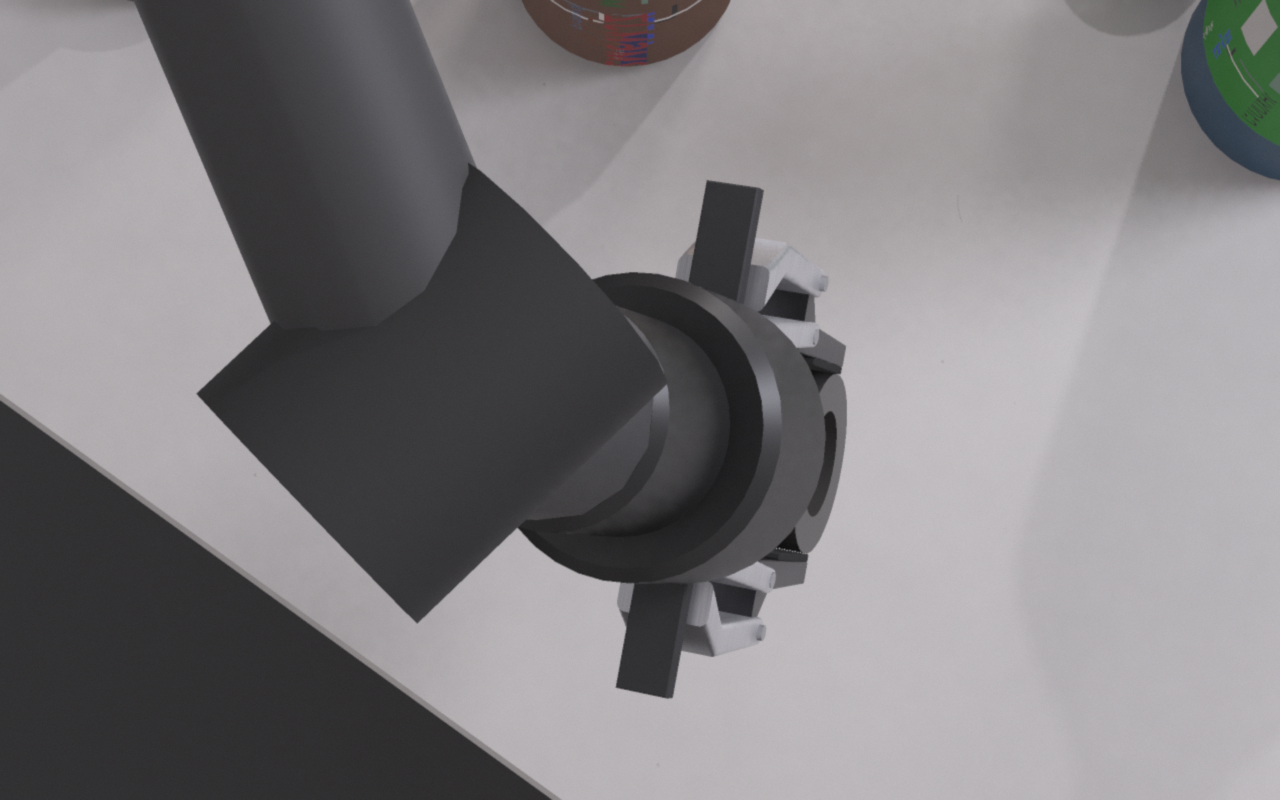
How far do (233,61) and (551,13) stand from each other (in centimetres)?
47.1

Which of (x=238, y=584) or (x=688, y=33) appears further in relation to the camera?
(x=238, y=584)

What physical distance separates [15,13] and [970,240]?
0.362 m

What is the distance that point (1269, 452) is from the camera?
96.6 cm

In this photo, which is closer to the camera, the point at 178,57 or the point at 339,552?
the point at 178,57

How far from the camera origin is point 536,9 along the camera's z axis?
3.150 feet

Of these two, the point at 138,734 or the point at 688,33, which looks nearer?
the point at 688,33

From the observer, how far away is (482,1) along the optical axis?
99.0 centimetres

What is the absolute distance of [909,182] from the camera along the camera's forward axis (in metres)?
0.980

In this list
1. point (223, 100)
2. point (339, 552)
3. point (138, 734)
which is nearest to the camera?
point (223, 100)

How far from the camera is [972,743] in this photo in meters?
0.949

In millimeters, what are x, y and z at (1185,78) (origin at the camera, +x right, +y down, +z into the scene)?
(200, -118, 981)

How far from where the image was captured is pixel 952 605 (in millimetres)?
957

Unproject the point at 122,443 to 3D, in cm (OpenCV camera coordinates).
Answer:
(-18.7, 1.6, 96.5)

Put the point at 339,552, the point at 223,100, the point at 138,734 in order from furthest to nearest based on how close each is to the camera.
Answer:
1. the point at 138,734
2. the point at 339,552
3. the point at 223,100

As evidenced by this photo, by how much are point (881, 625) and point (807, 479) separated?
301 millimetres

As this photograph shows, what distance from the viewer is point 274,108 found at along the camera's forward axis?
1.588 feet

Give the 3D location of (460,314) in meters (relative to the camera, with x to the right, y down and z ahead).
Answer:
(-0.033, -0.016, 0.491)

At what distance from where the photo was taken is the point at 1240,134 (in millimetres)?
955

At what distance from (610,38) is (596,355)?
0.465m

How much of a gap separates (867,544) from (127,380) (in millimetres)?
274

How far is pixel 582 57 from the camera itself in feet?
3.215
